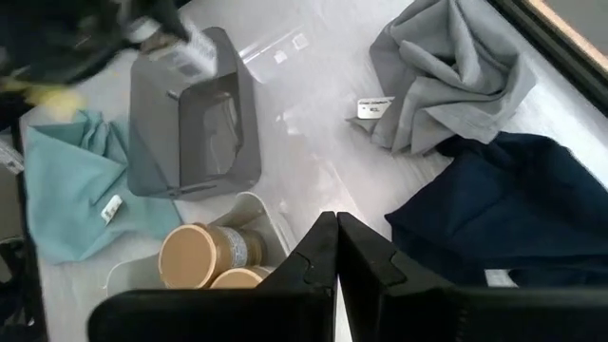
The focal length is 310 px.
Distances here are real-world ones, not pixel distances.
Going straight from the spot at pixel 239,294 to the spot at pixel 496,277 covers 33.3 cm.
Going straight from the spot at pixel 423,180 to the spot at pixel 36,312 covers 55.6 cm.
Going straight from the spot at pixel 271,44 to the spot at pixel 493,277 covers 40.1 cm.
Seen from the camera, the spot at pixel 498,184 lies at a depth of 30.2 cm.
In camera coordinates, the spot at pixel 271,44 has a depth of 44.9 cm.
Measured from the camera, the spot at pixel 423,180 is 34.1 cm away.
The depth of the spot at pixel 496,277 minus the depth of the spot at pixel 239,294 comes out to 26.0 cm.
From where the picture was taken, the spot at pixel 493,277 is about 29.5 cm away.
